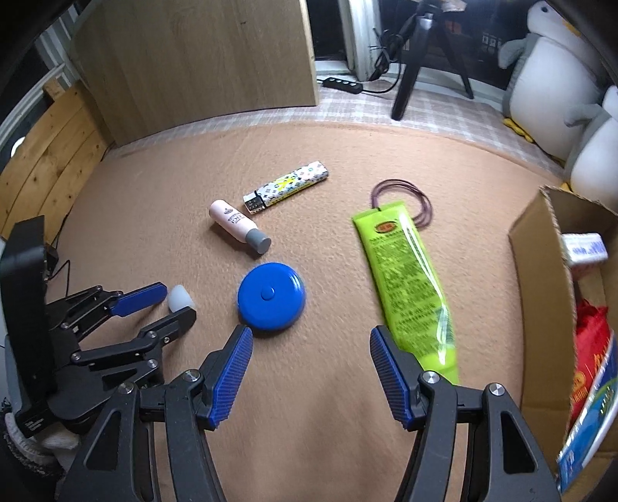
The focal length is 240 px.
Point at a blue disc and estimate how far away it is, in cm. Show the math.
Location: (271, 293)
Edge pixels: (271, 262), (271, 330)
Apparent size = 330 - 262 = 68 px
Actual size ~ 4.9 cm
Distance from the camera = focal length * actual size / apparent size = 240 * 4.9 / 68 = 17.3 cm
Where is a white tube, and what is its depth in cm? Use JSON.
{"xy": [228, 216], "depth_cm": 19.5}
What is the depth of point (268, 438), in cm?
13.7
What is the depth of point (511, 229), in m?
0.154
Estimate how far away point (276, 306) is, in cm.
16.2
